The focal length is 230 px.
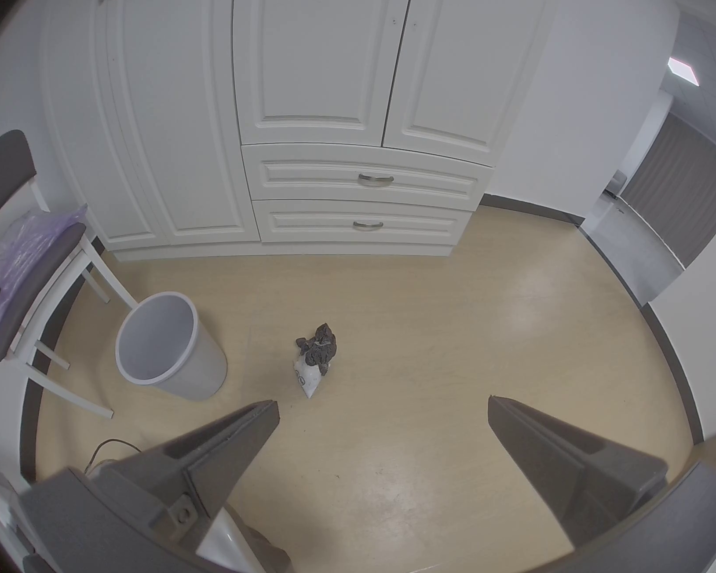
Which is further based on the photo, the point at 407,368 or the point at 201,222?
the point at 201,222

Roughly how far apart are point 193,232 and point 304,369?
2.200 ft

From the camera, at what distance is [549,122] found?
2.940 feet

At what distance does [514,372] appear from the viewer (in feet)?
2.167

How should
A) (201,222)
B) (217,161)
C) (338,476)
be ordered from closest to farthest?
(338,476)
(217,161)
(201,222)

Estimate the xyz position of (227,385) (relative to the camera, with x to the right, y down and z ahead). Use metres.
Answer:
(-0.380, 0.280, 0.576)

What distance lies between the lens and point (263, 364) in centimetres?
62.9

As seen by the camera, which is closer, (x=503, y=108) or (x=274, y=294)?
(x=503, y=108)

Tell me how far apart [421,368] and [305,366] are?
349 millimetres

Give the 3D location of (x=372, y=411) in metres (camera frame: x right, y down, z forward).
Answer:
(0.036, 0.342, 0.572)

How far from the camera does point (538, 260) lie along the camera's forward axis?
1094 millimetres

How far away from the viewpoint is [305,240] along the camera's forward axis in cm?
85.5

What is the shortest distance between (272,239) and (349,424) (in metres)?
0.682

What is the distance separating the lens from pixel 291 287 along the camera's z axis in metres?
0.817

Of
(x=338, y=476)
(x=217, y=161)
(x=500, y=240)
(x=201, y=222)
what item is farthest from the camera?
(x=500, y=240)

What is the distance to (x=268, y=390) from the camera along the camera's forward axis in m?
0.585

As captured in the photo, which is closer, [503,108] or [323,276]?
[503,108]

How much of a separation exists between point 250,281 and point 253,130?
1.680 feet

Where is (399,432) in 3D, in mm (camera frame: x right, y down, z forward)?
(106, 393, 539)

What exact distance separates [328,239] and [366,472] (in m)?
0.766

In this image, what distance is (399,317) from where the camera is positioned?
0.774 m

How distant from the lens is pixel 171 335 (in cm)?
54.0

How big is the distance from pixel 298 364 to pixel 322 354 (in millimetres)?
112
